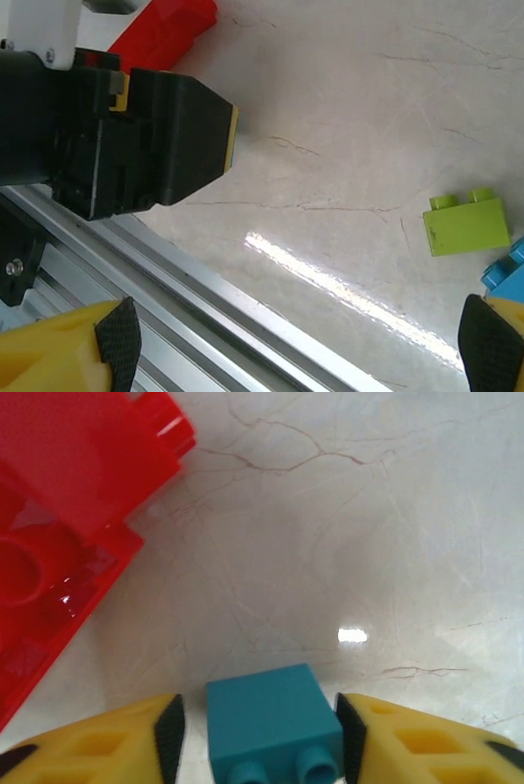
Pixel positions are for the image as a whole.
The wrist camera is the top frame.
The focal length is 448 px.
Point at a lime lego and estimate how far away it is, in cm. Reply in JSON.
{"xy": [467, 224], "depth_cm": 18.3}
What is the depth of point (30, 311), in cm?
35.8
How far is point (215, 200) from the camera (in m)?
0.279
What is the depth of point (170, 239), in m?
0.295
